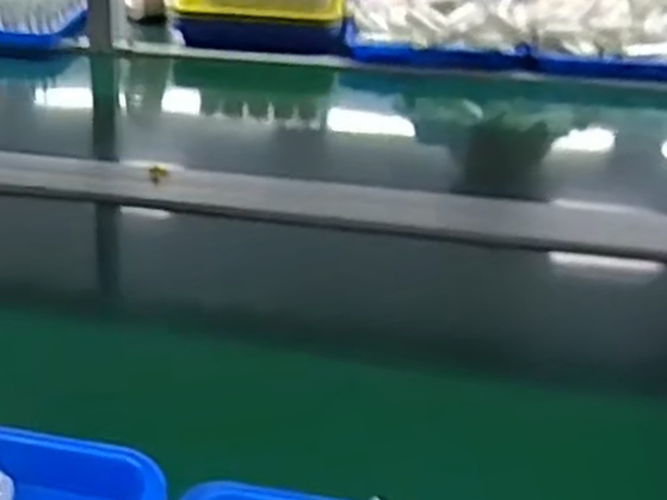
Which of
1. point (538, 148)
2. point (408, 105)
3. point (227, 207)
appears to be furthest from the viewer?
point (538, 148)

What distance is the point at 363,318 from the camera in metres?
1.384

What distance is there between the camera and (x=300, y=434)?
1179mm

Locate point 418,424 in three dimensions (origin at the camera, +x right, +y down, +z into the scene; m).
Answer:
(0.098, 0.215, 1.105)

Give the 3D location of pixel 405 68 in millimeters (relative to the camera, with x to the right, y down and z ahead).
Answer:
(87, -242, 1245)

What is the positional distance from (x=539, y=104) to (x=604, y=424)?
0.498m

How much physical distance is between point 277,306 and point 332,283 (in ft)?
0.311

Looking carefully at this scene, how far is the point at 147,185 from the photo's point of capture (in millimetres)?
882

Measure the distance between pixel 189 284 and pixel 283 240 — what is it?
0.170 m

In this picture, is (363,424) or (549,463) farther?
(363,424)

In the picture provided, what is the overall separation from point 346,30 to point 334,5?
4.8cm

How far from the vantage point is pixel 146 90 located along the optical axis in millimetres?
1425

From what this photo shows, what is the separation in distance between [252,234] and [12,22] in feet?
1.547

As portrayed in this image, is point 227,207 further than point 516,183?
No

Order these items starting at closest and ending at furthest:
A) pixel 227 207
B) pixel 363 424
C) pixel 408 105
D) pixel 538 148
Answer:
1. pixel 227 207
2. pixel 363 424
3. pixel 408 105
4. pixel 538 148

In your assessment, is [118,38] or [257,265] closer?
[118,38]

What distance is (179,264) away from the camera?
4.503 ft

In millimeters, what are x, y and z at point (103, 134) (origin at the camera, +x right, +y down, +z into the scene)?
(-349, -176, 1299)

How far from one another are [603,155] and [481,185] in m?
1.070

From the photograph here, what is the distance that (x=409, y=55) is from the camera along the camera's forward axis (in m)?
1.228

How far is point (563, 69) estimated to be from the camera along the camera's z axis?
1236 millimetres

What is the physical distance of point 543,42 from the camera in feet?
4.039

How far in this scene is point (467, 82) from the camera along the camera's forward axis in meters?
1.265
